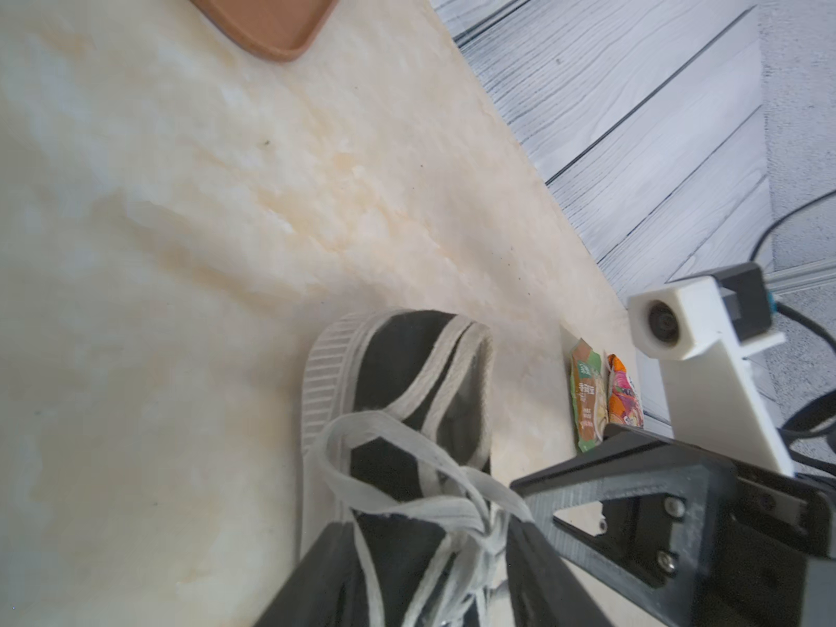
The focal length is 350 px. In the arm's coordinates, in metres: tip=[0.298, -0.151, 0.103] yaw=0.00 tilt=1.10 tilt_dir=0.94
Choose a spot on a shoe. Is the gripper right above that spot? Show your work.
Shoe: at (396, 369)
Spot straight below the gripper: (264, 505)
Offset right in the picture: about 0.021 m
Offset up in the picture: about 0.051 m
Picture right, in the arm's axes = (cos(yaw), sin(yaw)) = (cos(0.00), sin(0.00)) = (1.000, 0.000)
Picture up, in the arm's axes = (-sin(yaw), cos(yaw)) = (0.000, 1.000)
Move = offset right * picture right + offset up * picture up = 0.021 * (1.000, 0.000) + 0.051 * (0.000, 1.000) = (0.021, 0.051) m
Goal = tip + move = (0.298, -0.151) + (0.021, 0.051) = (0.319, -0.100) m
Distance to move = sqrt(0.021^2 + 0.051^2) = 0.055 m
Lined up (within 0.02 m)? 0.055 >= 0.02, so no
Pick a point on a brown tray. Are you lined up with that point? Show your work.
Brown tray: at (275, 27)
Spot straight below the gripper: (264, 505)
Offset right in the picture: about -0.034 m (measured in the arm's xy plane; from this camera angle, the point appears right of the landing spot)
Offset up in the picture: about 0.230 m
Picture right, in the arm's axes = (cos(yaw), sin(yaw)) = (cos(0.00), sin(0.00)) = (1.000, 0.000)
Picture up, in the arm's axes = (-sin(yaw), cos(yaw)) = (0.000, 1.000)
Move = offset right * picture right + offset up * picture up = -0.034 * (1.000, 0.000) + 0.230 * (0.000, 1.000) = (-0.034, 0.230) m
Goal = tip + move = (0.298, -0.151) + (-0.034, 0.230) = (0.264, 0.079) m
Distance to move = sqrt((-0.034)^2 + 0.230^2) = 0.232 m
Lined up (within 0.02 m)? 0.232 >= 0.02, so no
